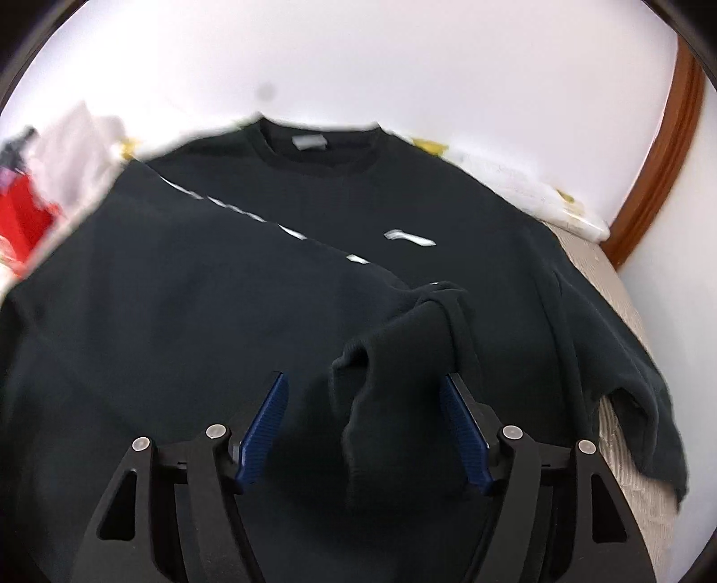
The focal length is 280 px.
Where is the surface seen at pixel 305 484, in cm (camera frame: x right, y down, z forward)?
(-2.4, 7.4, 9.5)

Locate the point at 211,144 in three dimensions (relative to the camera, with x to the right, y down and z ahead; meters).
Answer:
(-0.187, -0.195, 0.258)

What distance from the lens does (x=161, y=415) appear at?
0.317 feet

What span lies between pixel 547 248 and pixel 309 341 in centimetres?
23.8

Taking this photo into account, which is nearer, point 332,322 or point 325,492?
point 325,492

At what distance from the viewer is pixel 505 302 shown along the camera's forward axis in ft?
0.600

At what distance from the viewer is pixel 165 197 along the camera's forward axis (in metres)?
0.184

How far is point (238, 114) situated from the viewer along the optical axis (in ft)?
0.997

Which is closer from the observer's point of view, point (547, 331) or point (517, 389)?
point (517, 389)

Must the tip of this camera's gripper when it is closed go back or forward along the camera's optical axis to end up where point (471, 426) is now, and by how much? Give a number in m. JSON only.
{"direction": "back", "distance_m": 0.053}

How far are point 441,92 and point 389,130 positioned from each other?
0.310 feet

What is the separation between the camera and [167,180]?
215 millimetres

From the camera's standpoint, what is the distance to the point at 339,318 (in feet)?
0.450

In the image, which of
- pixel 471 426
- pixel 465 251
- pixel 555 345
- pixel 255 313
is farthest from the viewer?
pixel 465 251

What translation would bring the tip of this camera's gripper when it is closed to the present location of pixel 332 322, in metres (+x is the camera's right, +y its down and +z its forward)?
(-0.017, -0.028, 0.007)

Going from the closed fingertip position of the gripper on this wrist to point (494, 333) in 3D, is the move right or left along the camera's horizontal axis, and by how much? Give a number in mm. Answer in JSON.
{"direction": "right", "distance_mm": 81}

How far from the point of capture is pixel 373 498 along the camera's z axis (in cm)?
9.1

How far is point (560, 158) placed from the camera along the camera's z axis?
0.322m

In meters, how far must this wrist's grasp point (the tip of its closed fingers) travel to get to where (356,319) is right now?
0.030

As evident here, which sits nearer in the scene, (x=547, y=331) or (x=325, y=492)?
(x=325, y=492)

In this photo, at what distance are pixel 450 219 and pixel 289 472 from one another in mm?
228

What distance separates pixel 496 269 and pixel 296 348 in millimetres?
164

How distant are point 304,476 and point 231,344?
7.0cm

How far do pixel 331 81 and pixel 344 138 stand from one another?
0.359ft

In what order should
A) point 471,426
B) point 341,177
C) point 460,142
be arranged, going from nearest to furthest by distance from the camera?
1. point 471,426
2. point 341,177
3. point 460,142

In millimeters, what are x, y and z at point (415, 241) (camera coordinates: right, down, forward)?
(40, -49, 212)

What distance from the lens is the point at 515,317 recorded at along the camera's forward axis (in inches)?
6.85
